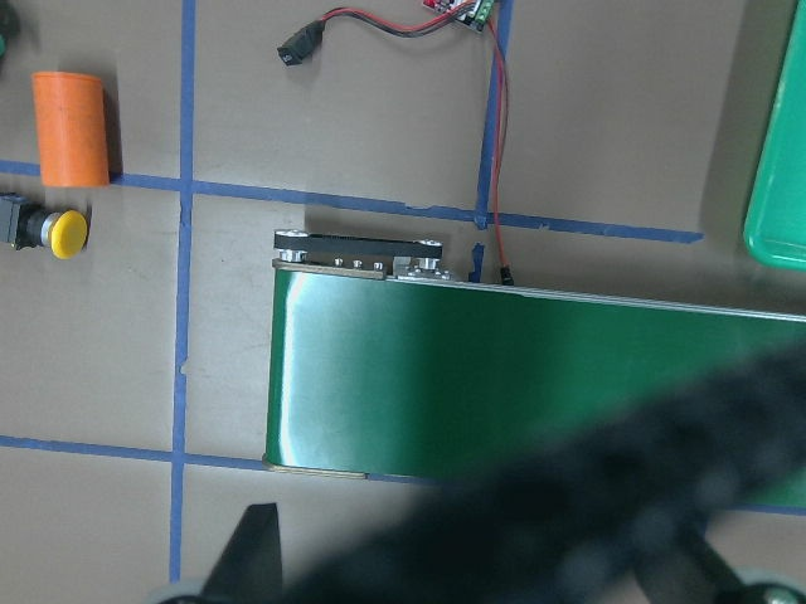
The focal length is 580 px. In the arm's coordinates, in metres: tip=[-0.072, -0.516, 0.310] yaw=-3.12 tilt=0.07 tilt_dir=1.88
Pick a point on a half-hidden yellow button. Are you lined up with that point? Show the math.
Half-hidden yellow button: pixel (68, 232)
Spot straight below the gripper: (419, 320)
Offset right in the image ≈ -0.273 m
Offset up in the image ≈ 0.066 m
Image right, in the arm's axes = (cos(yaw), sin(yaw)) = (cos(-3.12), sin(-3.12)) = (-1.000, -0.022)
Image up, in the arm's axes = (-sin(yaw), cos(yaw)) = (0.022, -1.000)
Move = offset right × image right + offset up × image up = -0.273 × (-1.000, -0.022) + 0.066 × (0.022, -1.000) = (0.274, -0.060) m
Goal = tip + move = (-0.072, -0.516) + (0.274, -0.060) = (0.202, -0.576) m
Distance to move = √(0.274² + (-0.060)²) = 0.280 m
Lined up (within 0.02 m)? 0.280 ≥ 0.02, so no
